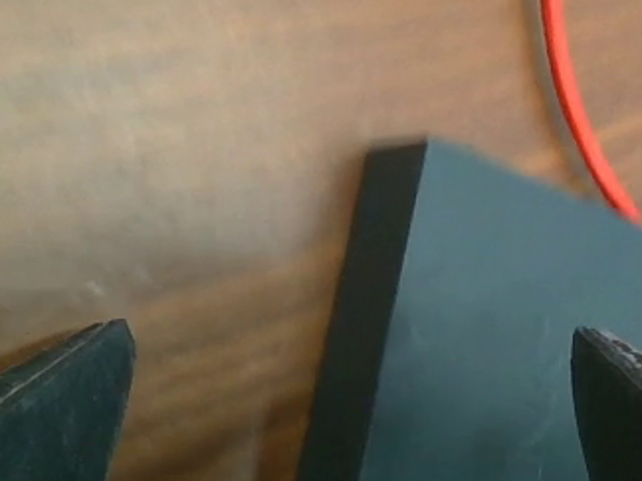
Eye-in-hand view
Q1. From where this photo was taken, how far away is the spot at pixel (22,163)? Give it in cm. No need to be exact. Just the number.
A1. 16

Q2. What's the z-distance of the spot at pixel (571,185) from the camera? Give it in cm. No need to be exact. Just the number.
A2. 23

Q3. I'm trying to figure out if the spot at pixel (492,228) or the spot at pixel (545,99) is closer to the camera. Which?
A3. spot at pixel (492,228)

